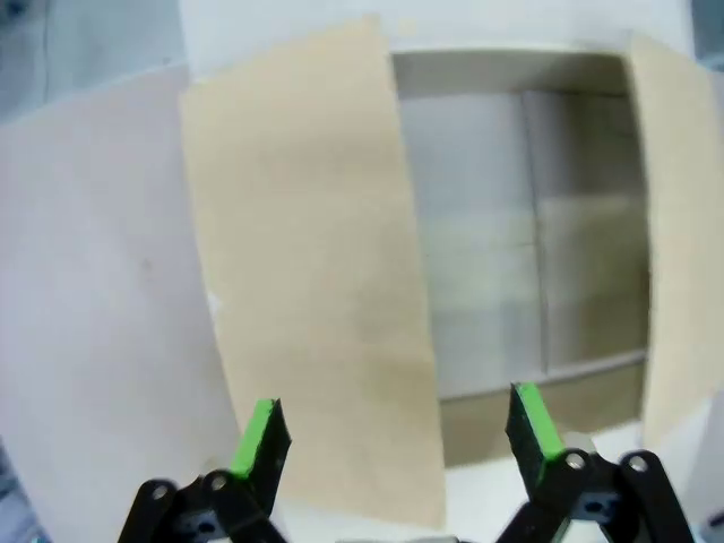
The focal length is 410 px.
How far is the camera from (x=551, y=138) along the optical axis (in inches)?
11.39

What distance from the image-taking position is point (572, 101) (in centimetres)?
28.3

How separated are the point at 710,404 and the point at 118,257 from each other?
0.64m

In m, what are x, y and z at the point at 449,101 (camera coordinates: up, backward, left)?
(0.145, -0.284, -0.060)

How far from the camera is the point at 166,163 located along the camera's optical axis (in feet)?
0.95

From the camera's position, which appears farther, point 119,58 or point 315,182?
point 119,58

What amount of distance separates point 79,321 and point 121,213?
0.11 meters

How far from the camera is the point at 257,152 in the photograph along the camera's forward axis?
0.19m

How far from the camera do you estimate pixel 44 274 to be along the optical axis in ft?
1.00

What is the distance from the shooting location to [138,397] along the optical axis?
32.9 cm

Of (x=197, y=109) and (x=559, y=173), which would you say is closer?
(x=197, y=109)

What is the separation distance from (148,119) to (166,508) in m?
0.31

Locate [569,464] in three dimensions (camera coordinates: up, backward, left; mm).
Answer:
(-43, -89, -50)

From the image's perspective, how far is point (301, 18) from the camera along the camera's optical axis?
206 mm

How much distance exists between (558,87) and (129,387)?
1.474 feet

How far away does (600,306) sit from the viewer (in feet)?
1.03

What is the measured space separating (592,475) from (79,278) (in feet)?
1.29

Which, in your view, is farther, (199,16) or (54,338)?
(54,338)

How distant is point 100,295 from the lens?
31.0 centimetres

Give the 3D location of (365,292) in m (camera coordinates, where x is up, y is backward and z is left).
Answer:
(0.000, -0.187, 0.002)

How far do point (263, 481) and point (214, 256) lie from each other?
5.28 inches
